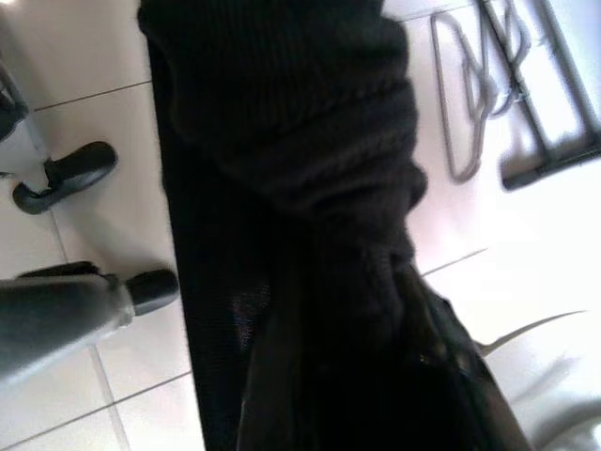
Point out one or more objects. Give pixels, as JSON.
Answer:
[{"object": "black cloth", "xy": [300, 141]}]

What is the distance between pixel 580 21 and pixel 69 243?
1.28 m

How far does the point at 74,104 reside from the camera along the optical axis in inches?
28.30

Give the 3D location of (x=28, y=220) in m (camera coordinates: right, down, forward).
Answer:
(-0.492, -0.003, 0.675)

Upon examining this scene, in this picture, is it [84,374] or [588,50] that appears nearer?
[84,374]

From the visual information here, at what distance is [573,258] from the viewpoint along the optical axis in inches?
33.82

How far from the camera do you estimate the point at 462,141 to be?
2.772 feet

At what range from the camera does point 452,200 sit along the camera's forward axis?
2.712 feet

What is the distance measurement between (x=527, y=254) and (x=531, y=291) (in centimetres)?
8.4

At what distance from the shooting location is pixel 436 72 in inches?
33.76

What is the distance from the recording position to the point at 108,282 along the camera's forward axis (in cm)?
38.0

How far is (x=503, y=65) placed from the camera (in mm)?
882

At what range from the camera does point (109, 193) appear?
70.6 cm

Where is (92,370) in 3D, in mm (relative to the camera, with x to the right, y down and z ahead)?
(-374, 267, 670)

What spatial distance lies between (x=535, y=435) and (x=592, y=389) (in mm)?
73

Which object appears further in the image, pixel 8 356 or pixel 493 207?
pixel 493 207

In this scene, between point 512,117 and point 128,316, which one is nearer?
point 128,316

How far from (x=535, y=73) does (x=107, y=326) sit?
103.8cm
